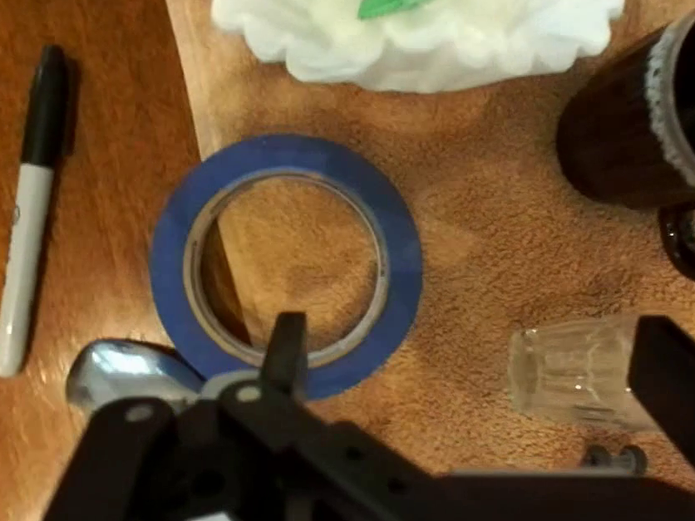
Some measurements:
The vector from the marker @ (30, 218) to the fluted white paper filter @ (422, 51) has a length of one hundred sixty-five millimetres.
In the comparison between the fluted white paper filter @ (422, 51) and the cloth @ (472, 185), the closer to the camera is the fluted white paper filter.
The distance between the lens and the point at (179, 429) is one hundred eleven millimetres.
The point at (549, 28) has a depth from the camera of two hundred thirty-two millimetres.
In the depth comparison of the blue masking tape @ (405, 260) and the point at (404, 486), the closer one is the point at (404, 486).
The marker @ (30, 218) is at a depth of two hundred forty-five millimetres.
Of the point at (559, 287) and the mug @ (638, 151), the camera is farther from the point at (559, 287).
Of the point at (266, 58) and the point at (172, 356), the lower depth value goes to the point at (266, 58).
